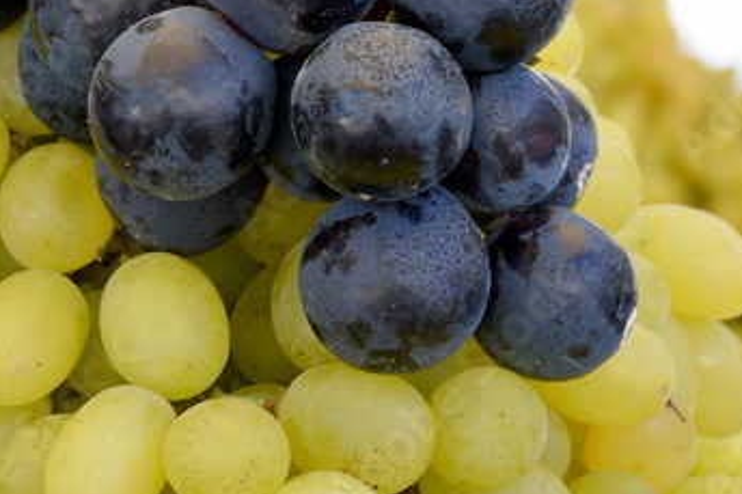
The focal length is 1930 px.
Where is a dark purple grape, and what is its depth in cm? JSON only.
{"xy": [395, 281], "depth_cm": 23.1}
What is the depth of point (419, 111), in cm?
22.2
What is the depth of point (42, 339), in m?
0.25
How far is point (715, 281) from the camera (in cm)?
28.8
